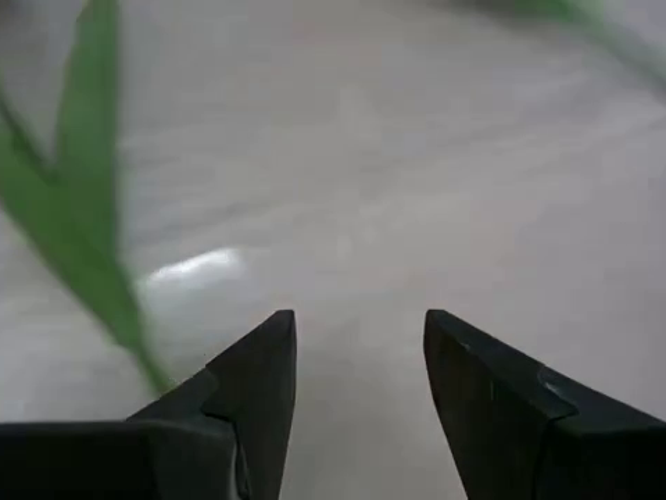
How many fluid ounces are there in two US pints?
There are 32 US fluid ounces in two US pints.

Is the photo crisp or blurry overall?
Blurry

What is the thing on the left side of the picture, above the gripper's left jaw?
Green leaves on a stem

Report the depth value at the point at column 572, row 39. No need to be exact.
18 cm

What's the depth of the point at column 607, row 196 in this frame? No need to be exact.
17 cm

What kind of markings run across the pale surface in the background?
Faint, greyish streaks

